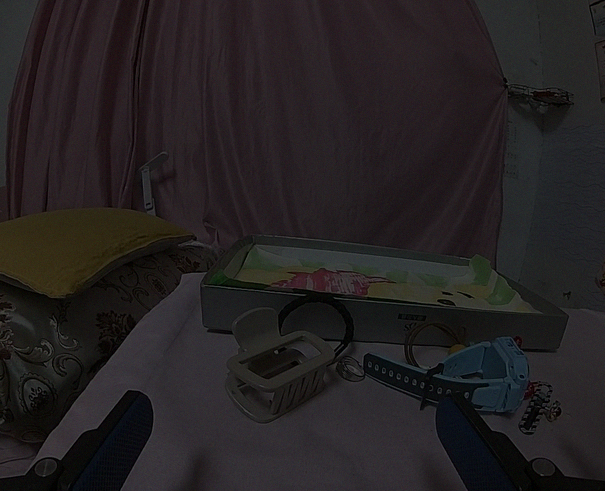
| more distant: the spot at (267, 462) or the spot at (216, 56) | spot at (216, 56) |
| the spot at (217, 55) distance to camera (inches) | 49.1 |
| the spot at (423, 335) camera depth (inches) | 10.0 |
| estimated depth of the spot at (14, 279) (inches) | 14.2 |
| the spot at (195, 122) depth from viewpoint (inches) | 52.4 |
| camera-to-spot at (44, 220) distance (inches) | 21.4 |
